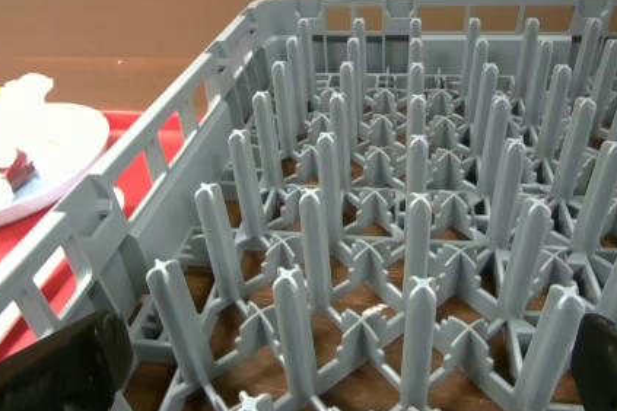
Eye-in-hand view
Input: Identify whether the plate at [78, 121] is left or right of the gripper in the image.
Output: With respect to the fingers, the plate at [78, 121] is located on the left.
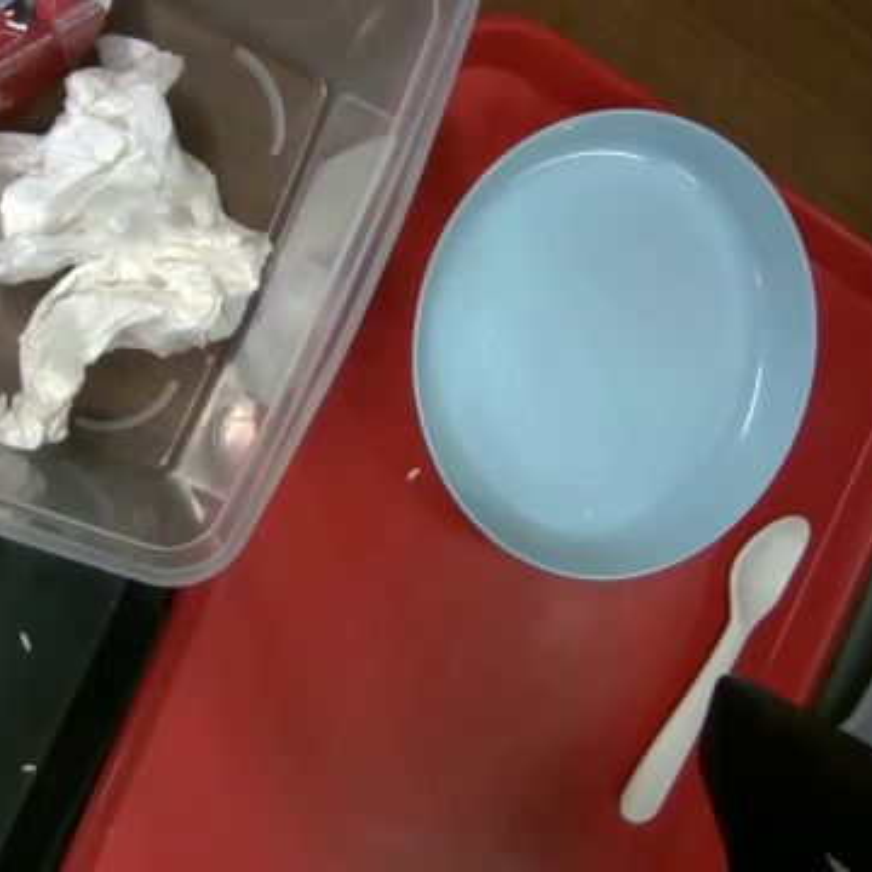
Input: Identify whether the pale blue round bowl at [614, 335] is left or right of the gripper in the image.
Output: With respect to the fingers, the pale blue round bowl at [614, 335] is located on the right.
